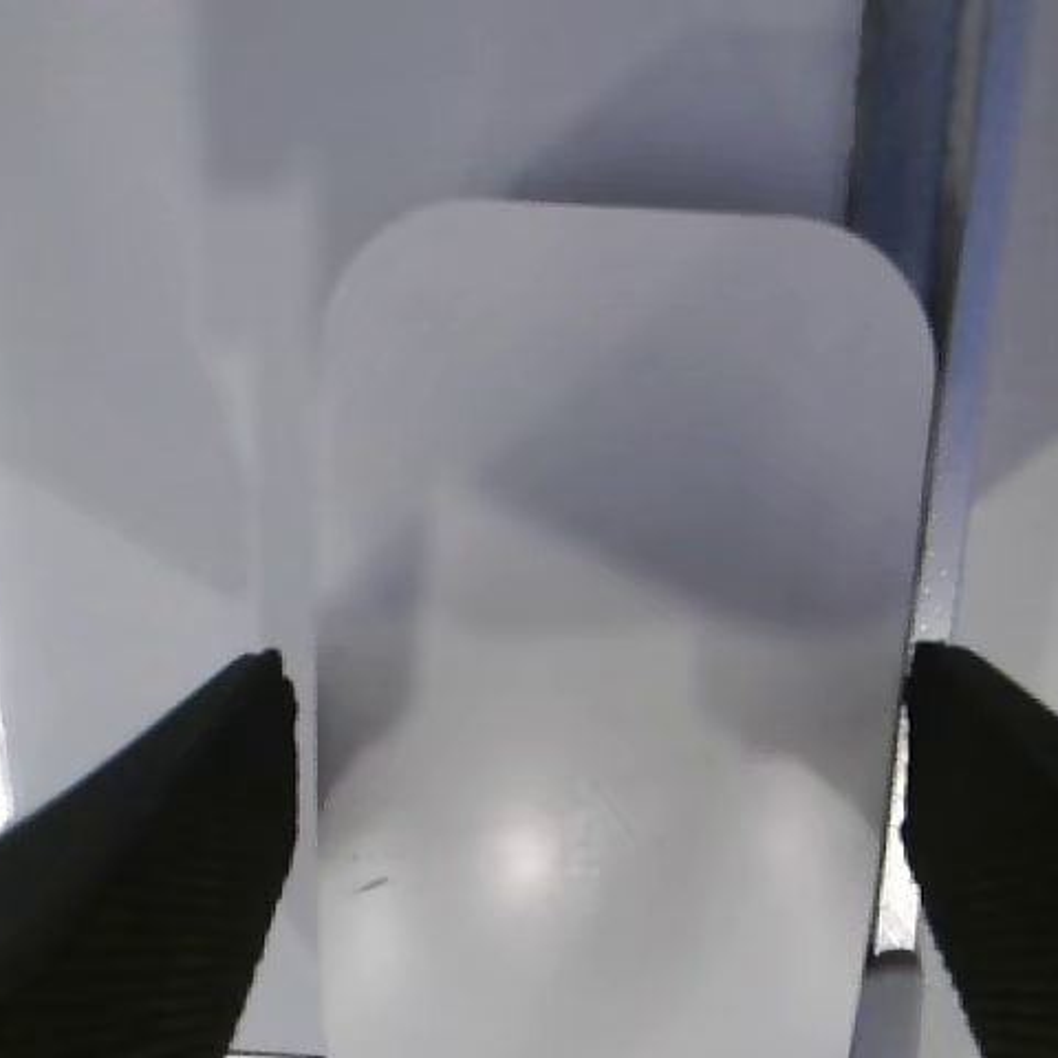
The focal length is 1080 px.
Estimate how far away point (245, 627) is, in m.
0.15
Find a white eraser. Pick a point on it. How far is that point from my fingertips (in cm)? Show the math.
Where the fingertips would meet: at (594, 715), depth ≈ 12.1 cm
White eraser: at (622, 660), depth ≈ 11.2 cm
Forward = object depth − fingertip depth = 11.2 − 12.1 = -0.9 cm
Right of the fingertips ≈ 0.3 cm
Down from the fingertips ≈ -0.8 cm
Total distance = √(forward² + right² + down²) = √((-0.9)² + 0.3² + (-0.8)²) = 1.2 cm
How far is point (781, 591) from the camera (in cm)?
11.0
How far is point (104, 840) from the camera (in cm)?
8.0
